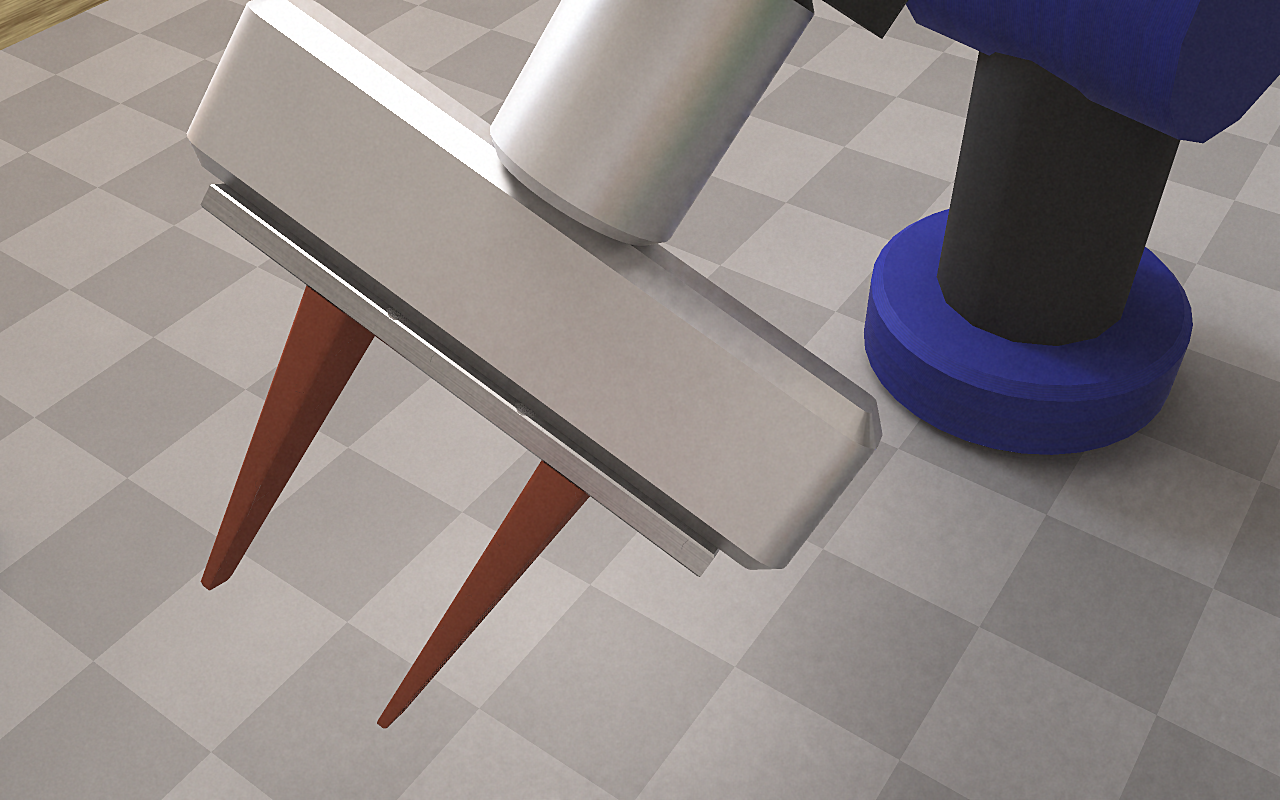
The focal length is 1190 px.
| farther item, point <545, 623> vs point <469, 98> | point <469, 98> |
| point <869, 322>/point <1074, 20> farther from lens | point <869, 322> |
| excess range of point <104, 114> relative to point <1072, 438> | 8 inches |
